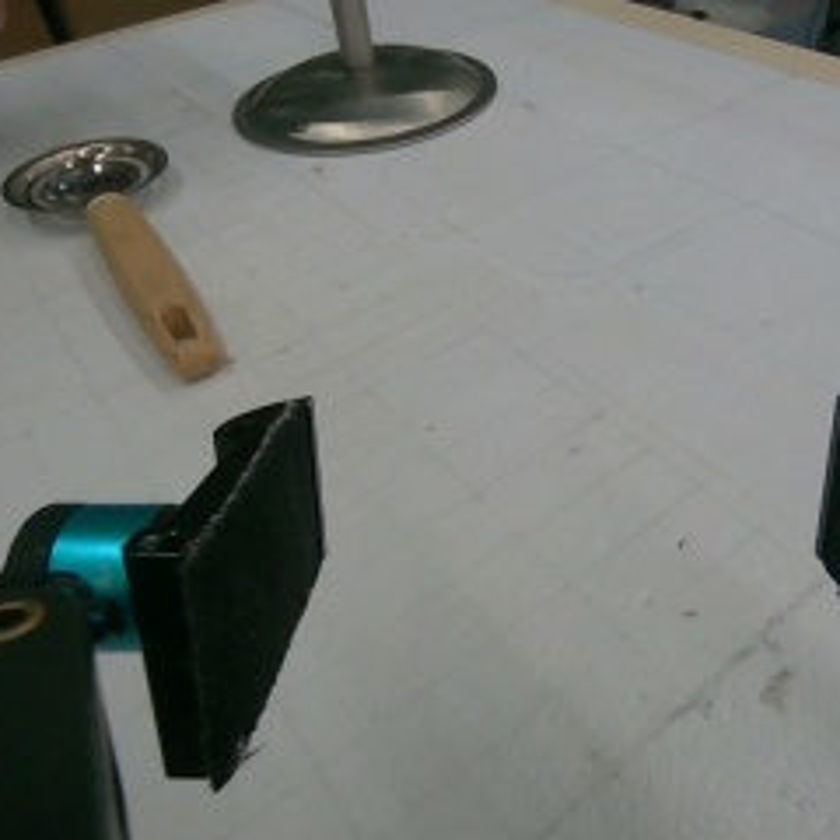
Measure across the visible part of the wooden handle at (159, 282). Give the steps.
Physical size ≈ 2.1 cm
Endpoints: (130, 300), (181, 269)
Size in the image = √((181 − 130)² + (300 − 269)²) = 60 px
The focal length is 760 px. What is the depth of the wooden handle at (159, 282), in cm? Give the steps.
Distance from the camera = focal length × physical size ÷ size in the image = 760 × 2.1 ÷ 60 = 26.6 cm
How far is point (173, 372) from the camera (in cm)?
26.2
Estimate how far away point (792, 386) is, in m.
0.234
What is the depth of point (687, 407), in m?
0.231
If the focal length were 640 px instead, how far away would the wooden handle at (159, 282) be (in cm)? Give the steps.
Distance from the camera = focal length × physical size ÷ size in the image = 640 × 2.1 ÷ 60 = 22.4 cm
